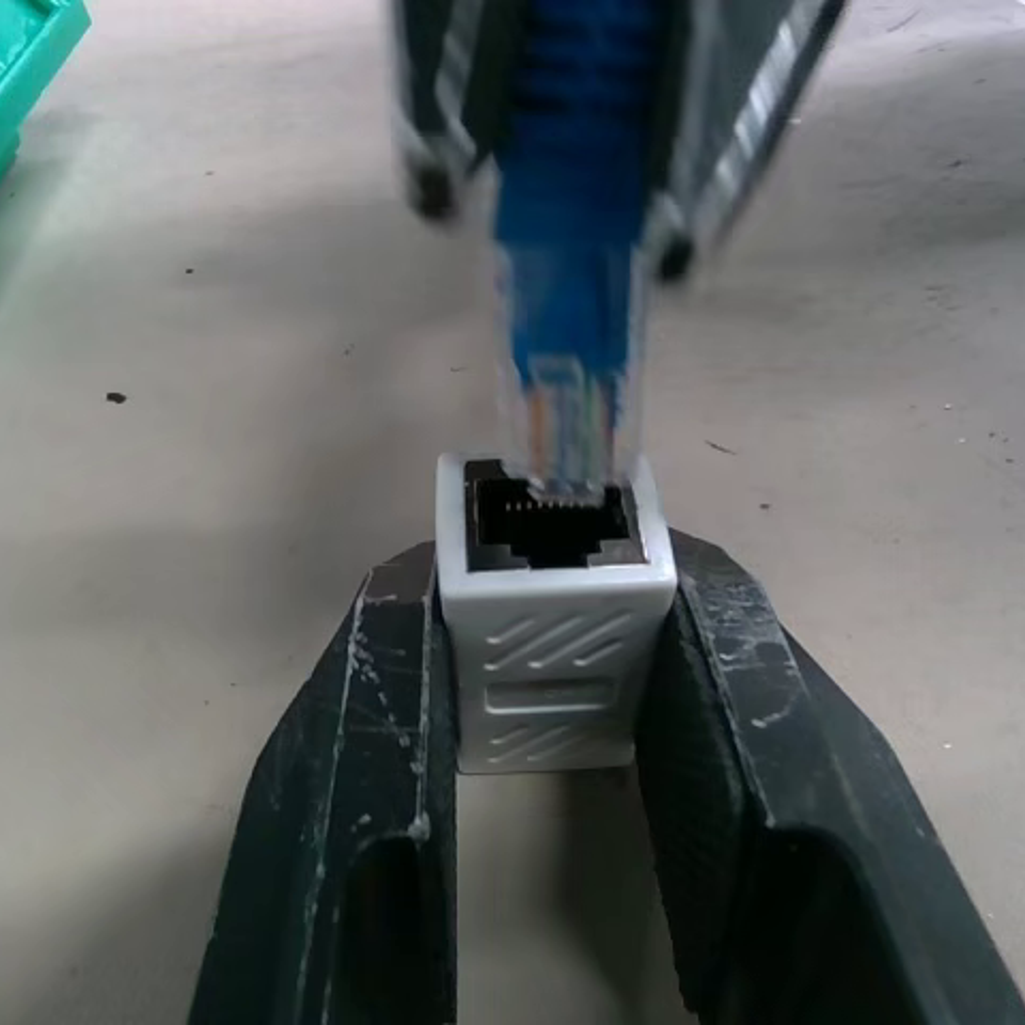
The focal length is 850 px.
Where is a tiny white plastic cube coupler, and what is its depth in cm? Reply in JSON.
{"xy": [552, 645], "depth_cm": 7.6}
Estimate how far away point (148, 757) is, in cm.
9.3
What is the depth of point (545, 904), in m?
0.080
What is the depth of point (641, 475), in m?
0.081
